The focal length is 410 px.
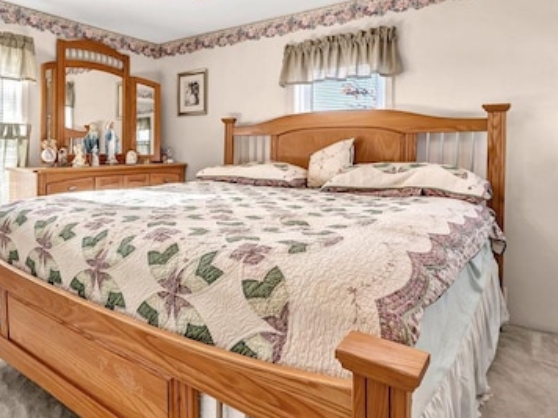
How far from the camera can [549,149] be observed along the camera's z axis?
2.89m

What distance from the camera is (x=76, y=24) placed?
345cm

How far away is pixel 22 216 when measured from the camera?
5.46 ft

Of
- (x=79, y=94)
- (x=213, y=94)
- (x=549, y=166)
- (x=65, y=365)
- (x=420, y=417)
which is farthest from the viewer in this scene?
(x=213, y=94)

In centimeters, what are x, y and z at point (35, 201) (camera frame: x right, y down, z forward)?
(-121, -4, 188)

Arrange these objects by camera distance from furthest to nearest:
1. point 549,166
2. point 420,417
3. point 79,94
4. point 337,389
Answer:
point 79,94 > point 549,166 > point 420,417 > point 337,389

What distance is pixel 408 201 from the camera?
8.00ft

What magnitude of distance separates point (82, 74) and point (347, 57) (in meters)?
2.34

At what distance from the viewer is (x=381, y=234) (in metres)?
1.46

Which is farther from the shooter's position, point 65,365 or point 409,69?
point 409,69

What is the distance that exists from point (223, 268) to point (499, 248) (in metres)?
2.30

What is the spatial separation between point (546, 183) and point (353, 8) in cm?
183

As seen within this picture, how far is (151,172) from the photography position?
3.87m

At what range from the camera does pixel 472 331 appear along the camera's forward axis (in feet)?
6.26

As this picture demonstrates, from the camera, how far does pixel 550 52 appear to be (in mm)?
2825

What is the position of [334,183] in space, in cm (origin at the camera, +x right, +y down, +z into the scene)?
(34, -18, 288)

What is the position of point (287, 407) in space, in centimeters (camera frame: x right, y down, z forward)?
(1, 44, 100)

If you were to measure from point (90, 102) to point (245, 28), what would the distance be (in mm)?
1644

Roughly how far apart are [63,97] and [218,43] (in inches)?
63.6

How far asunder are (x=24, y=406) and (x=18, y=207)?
868mm

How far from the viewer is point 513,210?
3017mm

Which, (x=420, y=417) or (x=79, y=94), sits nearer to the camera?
(x=420, y=417)

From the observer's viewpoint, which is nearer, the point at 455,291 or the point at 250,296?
the point at 250,296
